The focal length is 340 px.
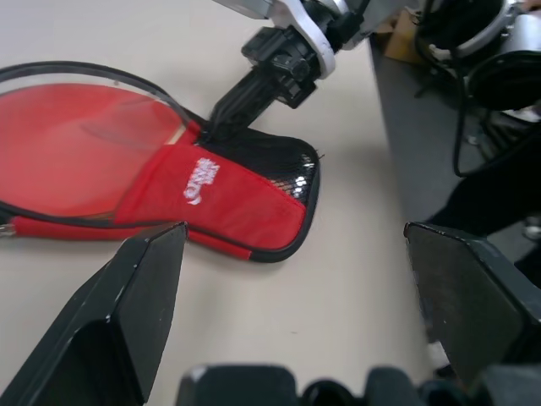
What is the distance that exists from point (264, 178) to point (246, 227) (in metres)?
0.044

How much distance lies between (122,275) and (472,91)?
30.5 centimetres

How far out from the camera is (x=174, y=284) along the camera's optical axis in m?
0.093

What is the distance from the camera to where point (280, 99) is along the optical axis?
259 millimetres

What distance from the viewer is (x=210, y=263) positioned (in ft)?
0.724

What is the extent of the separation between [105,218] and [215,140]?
0.336 feet

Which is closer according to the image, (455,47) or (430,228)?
(430,228)

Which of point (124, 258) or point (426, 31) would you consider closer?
point (124, 258)

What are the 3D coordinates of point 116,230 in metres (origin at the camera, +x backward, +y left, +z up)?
(-0.199, 0.092, -0.014)

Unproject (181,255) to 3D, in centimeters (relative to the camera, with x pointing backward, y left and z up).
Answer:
(-10.4, 2.8, -1.5)

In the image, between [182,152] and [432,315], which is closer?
[432,315]

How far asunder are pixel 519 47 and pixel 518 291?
0.874 ft

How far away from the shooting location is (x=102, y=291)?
0.063m

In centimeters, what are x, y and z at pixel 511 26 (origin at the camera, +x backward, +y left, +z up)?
(-25.5, -18.9, 14.1)

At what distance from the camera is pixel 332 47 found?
0.252m

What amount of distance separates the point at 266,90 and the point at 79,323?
0.219 m

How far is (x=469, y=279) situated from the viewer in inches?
2.81

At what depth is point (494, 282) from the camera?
0.065 meters

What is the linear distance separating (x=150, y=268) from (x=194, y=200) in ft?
0.491

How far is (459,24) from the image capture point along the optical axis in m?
0.257

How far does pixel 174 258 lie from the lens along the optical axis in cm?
9.3
